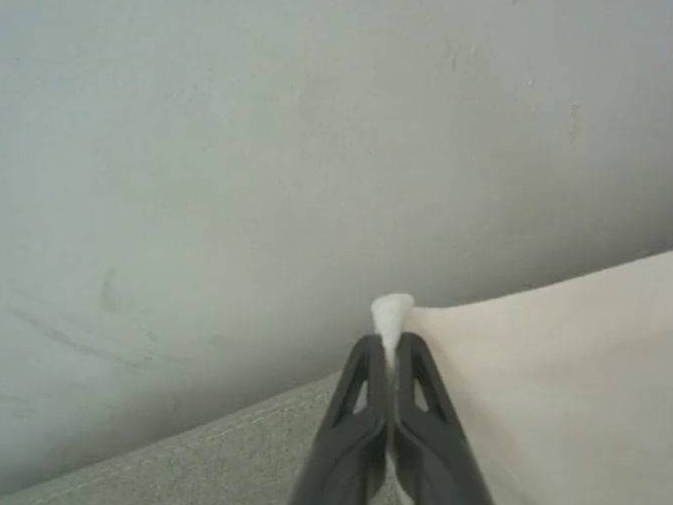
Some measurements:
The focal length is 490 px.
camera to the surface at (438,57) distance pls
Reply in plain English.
The depth at the surface at (438,57) is 19 cm.

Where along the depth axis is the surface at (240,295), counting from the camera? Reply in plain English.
The depth of the surface at (240,295) is 28 cm.

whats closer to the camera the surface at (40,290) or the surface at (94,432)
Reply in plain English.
Of the surface at (40,290) and the surface at (94,432), the one in front from the camera's view is the surface at (40,290).

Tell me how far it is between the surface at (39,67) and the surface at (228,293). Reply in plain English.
The segment joining the surface at (39,67) and the surface at (228,293) has a length of 14 cm.

